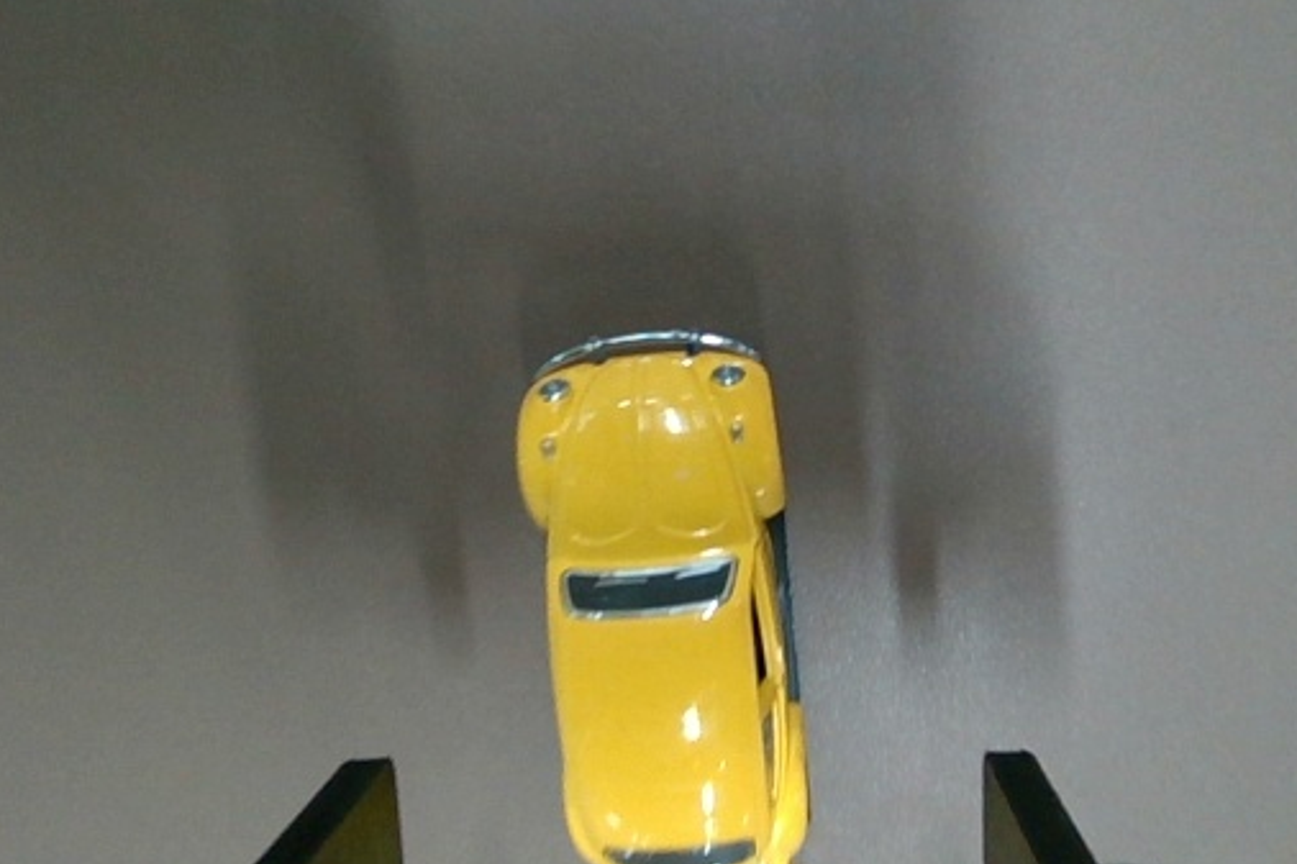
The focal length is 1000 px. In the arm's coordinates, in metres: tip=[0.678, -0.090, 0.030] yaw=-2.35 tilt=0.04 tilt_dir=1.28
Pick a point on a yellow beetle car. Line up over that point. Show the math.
Yellow beetle car: at (647, 455)
Going straight down, the gripper lands at: (694, 767)
Gap right in the image ≈ -0.005 m
Gap up in the image ≈ 0.055 m
Image right, in the arm's axes = (cos(yaw), sin(yaw)) = (cos(-2.35), sin(-2.35)) = (-0.703, -0.711)
Image up, in the arm's axes = (-sin(yaw), cos(yaw)) = (0.711, -0.703)
Move = gap right × image right + gap up × image up = -0.005 × (-0.703, -0.711) + 0.055 × (0.711, -0.703) = (0.043, -0.035) m
New position = tip + move = (0.678, -0.090) + (0.043, -0.035) = (0.721, -0.125) m
Length of the move = √(0.043² + (-0.035)²) = 0.055 m
Lined up before moving (within 0.02 m)? 0.055 ≥ 0.02, so no
